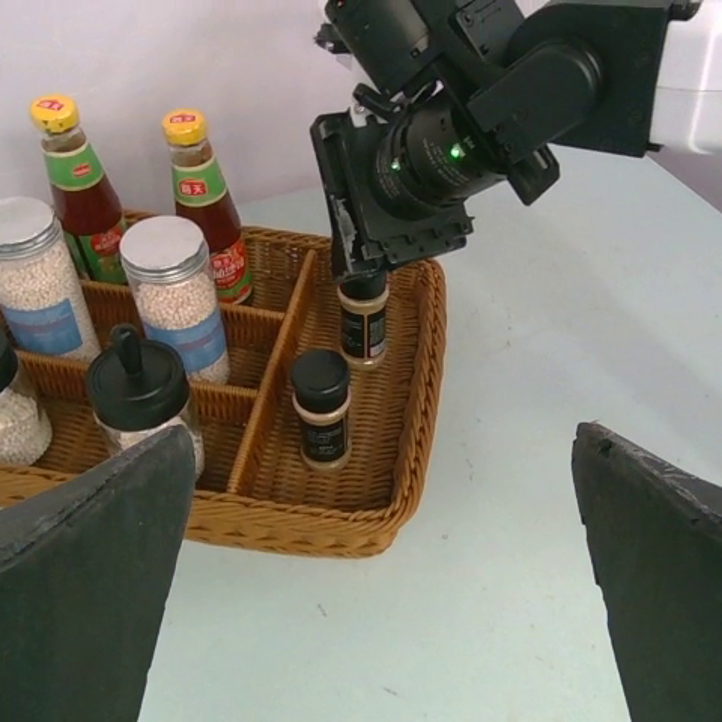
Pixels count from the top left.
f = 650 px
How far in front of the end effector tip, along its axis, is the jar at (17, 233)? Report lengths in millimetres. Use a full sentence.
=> Measured along the approach axis, the fingertips are short of the jar at (17, 233) by 271 millimetres.
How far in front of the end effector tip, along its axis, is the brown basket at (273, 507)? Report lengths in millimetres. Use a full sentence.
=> Measured along the approach axis, the fingertips are short of the brown basket at (273, 507) by 115 millimetres.
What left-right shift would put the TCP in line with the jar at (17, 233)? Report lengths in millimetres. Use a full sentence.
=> The off-center distance of the jar at (17, 233) from the gripper centerline is 255 millimetres to the left.
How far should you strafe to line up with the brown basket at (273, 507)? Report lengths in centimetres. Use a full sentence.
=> Compared with the fingertips, the brown basket at (273, 507) sits off to the side by 7.5 centimetres to the left.
